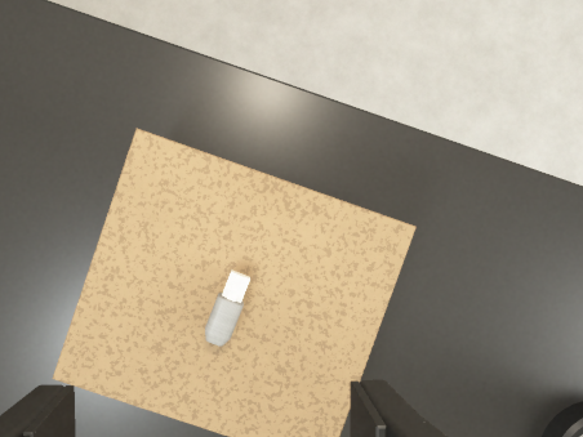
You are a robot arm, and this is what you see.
<question>which is nearer, the spot at pixel <563, 70> or the spot at pixel <139, 199></question>
<answer>the spot at pixel <139, 199></answer>
<question>I need to know: is the plug located at <226, 310> over 30 cm from the camera?</question>
<answer>no</answer>
<question>In three-dimensional space, how far apart are the plug located at <226, 310> and the box located at <181, 275>? No need to be exact.</question>
<answer>3 cm</answer>
<question>Camera-to-box located at <181, 275> range? No need to be exact.</question>
<answer>26 cm</answer>
